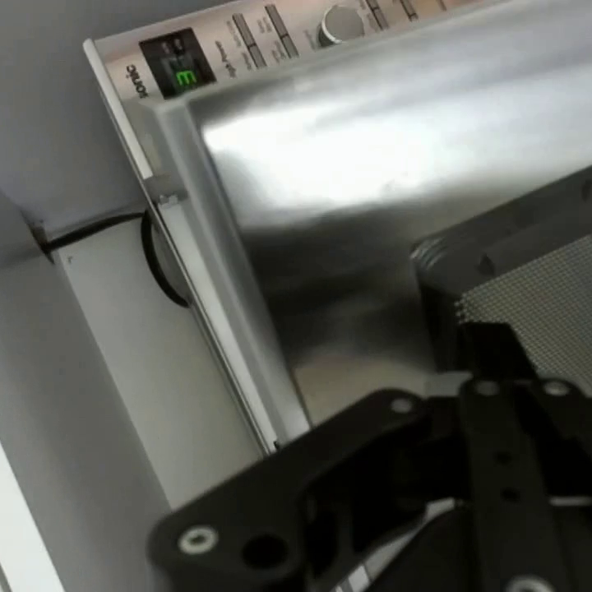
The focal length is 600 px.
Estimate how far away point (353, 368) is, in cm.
17.0
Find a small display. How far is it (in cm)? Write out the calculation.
Location: (173, 52)
Endpoints: (153, 73), (202, 50)
Size in pixels = √((202 - 153)² + (73 - 50)²) = 54 px
Actual size ≈ 3.1 cm
Distance from the camera = focal length × actual size / size in pixels = 600 × 3.1 / 54 = 34.4 cm
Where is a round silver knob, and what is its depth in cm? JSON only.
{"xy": [344, 25], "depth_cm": 36.0}
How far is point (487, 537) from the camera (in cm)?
7.8
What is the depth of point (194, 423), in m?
0.611
